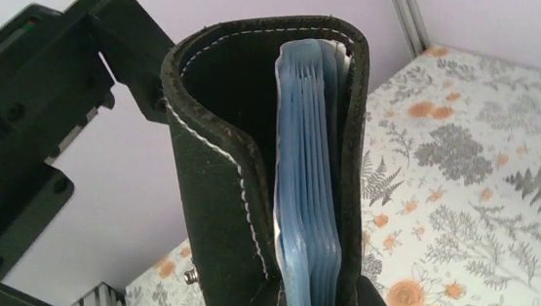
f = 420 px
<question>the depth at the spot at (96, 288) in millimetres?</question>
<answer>From where the picture was taken, the spot at (96, 288) is about 749 mm away.</answer>
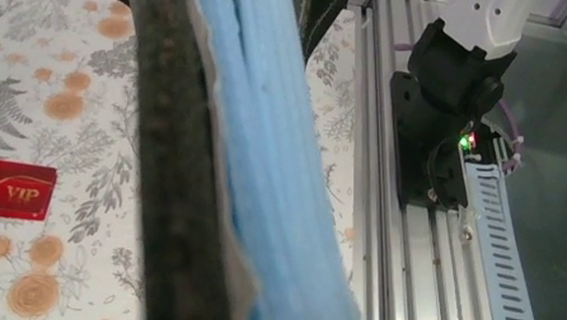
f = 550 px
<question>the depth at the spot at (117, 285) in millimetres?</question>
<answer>From where the picture was taken, the spot at (117, 285) is about 457 mm away.</answer>
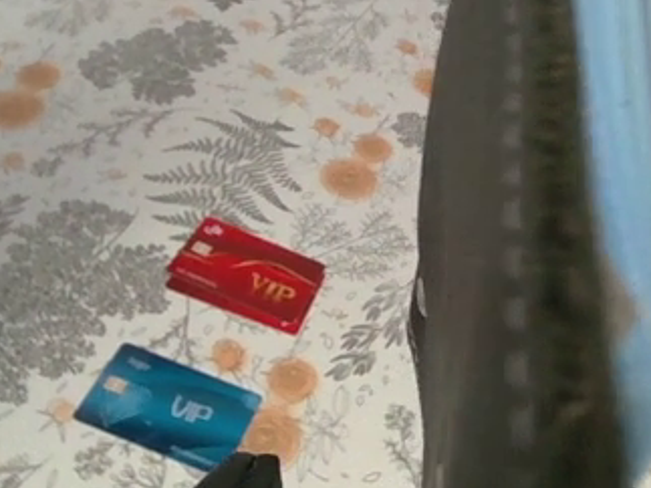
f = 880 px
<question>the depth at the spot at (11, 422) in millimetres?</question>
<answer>From where the picture was taken, the spot at (11, 422) is about 466 mm away.</answer>
